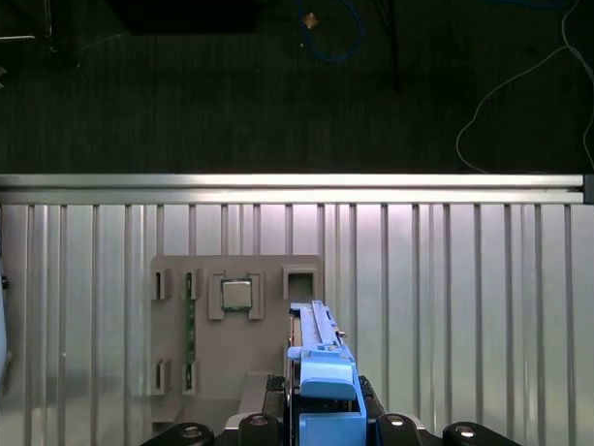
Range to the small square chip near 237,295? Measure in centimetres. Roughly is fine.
I'd estimate 45 centimetres.
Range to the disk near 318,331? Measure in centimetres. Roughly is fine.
I'd estimate 17 centimetres.
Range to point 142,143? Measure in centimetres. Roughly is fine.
I'd estimate 131 centimetres.
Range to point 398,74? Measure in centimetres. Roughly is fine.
I'd estimate 132 centimetres.
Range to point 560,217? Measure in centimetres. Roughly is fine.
I'd estimate 48 centimetres.
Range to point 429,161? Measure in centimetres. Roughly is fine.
I'd estimate 132 centimetres.
